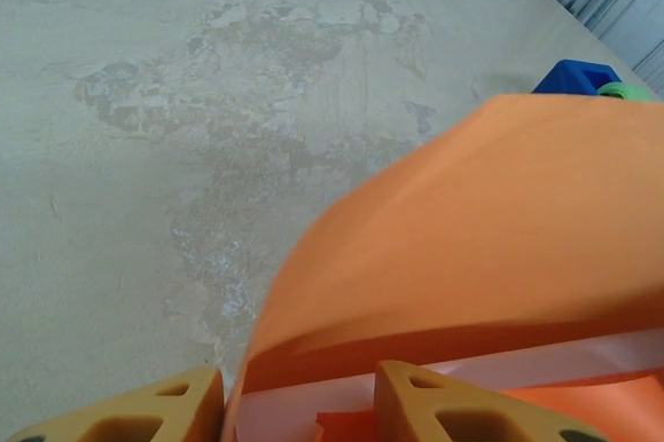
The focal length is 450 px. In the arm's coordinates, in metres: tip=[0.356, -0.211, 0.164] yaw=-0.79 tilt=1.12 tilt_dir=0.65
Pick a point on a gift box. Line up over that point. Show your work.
Gift box: at (287, 431)
Where the gripper would land: (296, 383)
Gap right in the picture ≈ -0.001 m
Gap up in the picture ≈ -0.010 m
Picture right, in the arm's axes = (cos(yaw), sin(yaw)) = (cos(-0.79), sin(-0.79)) = (0.704, -0.710)
Picture up, in the arm's axes = (-sin(yaw), cos(yaw)) = (0.710, 0.704)
Move = gap right * picture right + gap up * picture up = -0.001 * (0.704, -0.710) + (-0.010) * (0.710, 0.704) = (-0.008, -0.006) m
Goal = tip + move = (0.356, -0.211) + (-0.008, -0.006) = (0.348, -0.217) m
Length of the move = sqrt((-0.008)^2 + (-0.006)^2) = 0.010 m
Already lined up (within 0.02 m)? 0.010 < 0.02, so yes
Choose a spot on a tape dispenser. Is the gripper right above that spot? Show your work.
Tape dispenser: at (578, 77)
Where the gripper would land: (296, 383)
Gap right in the picture ≈ 0.267 m
Gap up in the picture ≈ 0.299 m
Picture right, in the arm's axes = (cos(yaw), sin(yaw)) = (cos(-0.79), sin(-0.79)) = (0.704, -0.710)
Picture up, in the arm's axes = (-sin(yaw), cos(yaw)) = (0.710, 0.704)
Move = gap right * picture right + gap up * picture up = 0.267 * (0.704, -0.710) + 0.299 * (0.710, 0.704) = (0.400, 0.021) m
Goal = tip + move = (0.356, -0.211) + (0.400, 0.021) = (0.756, -0.190) m
Length of the move = sqrt(0.400^2 + 0.021^2) = 0.401 m
Lined up (within 0.02 m)? 0.401 >= 0.02, so no
